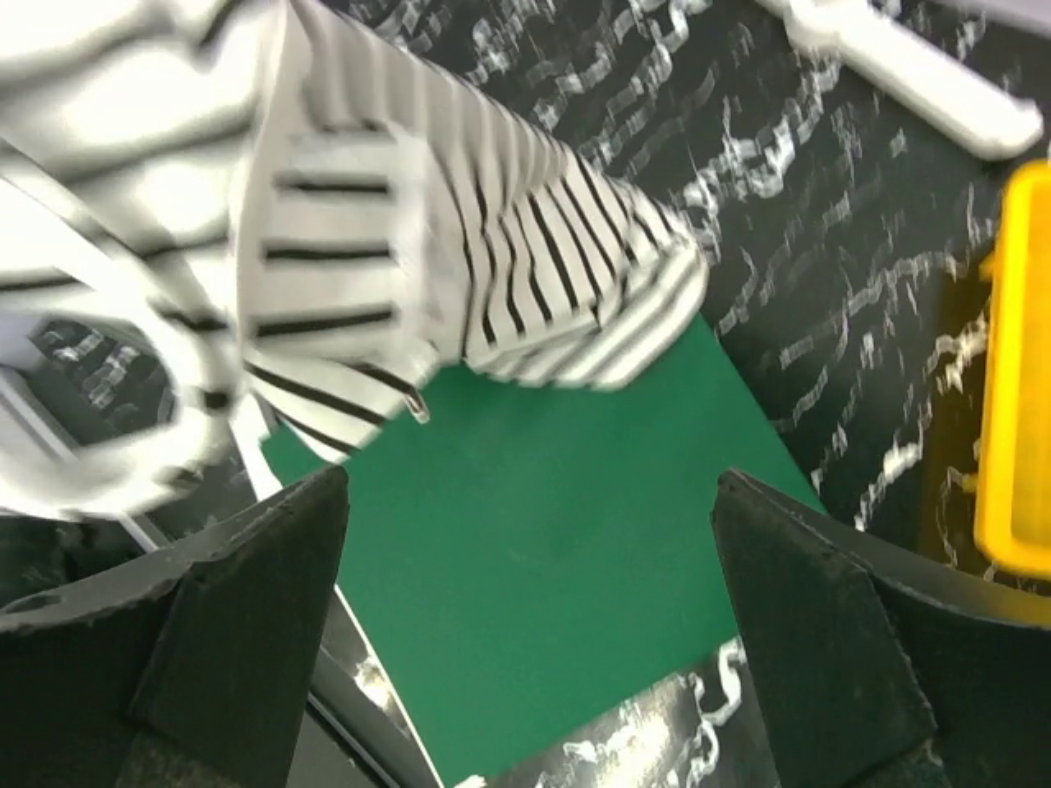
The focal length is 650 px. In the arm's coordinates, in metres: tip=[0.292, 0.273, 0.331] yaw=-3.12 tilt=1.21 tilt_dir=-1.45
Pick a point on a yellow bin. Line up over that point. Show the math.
Yellow bin: pixel (1012, 521)
Where the gripper would land: (643, 569)
Offset right in the picture ≈ 0.217 m
Offset up in the picture ≈ 0.020 m
Picture right, in the arm's axes = (cos(yaw), sin(yaw)) = (cos(-3.12), sin(-3.12)) = (-1.000, -0.022)
Picture up, in the arm's axes = (-sin(yaw), cos(yaw)) = (0.022, -1.000)
Move = offset right × picture right + offset up × picture up = 0.217 × (-1.000, -0.022) + 0.020 × (0.022, -1.000) = (-0.217, -0.025) m
Target = tip + move = (0.292, 0.273) + (-0.217, -0.025) = (0.075, 0.248) m
Distance to move = √((-0.217)² + (-0.025)²) = 0.218 m
Lined up before the move (within 0.02 m)? 0.218 ≥ 0.02, so no
